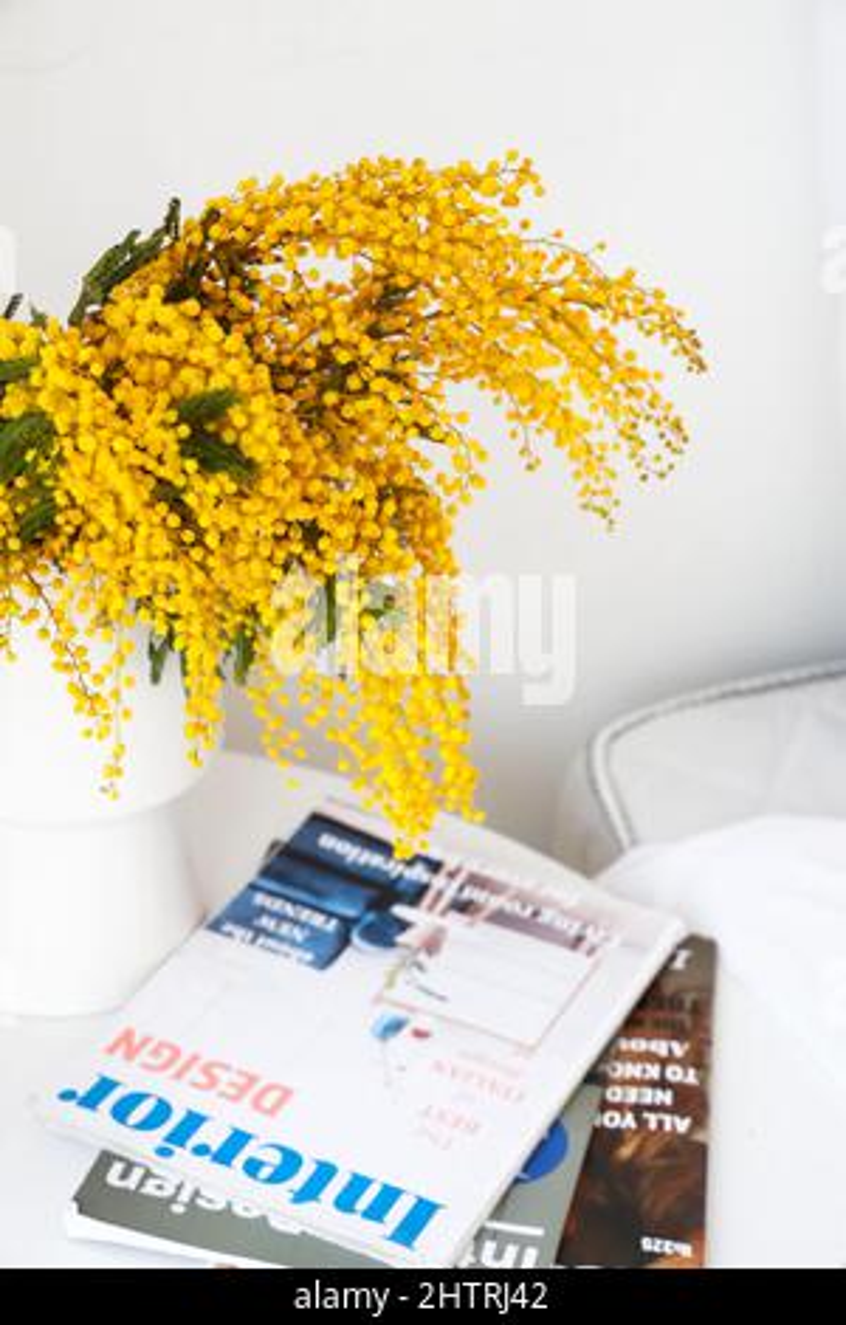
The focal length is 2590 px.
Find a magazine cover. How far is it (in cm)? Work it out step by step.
Location: (368, 1038)
Opposite edges: (52, 1123), (678, 937)
Apparent size = √((678 - 52)² + (1123 - 937)²) = 653 px
Actual size ≈ 33.0 cm
Distance from the camera = focal length · actual size / apparent size = 2590 · 33.0 / 653 = 130.9 cm
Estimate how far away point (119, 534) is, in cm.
113.0
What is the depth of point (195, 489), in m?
1.132
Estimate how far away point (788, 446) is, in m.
1.703
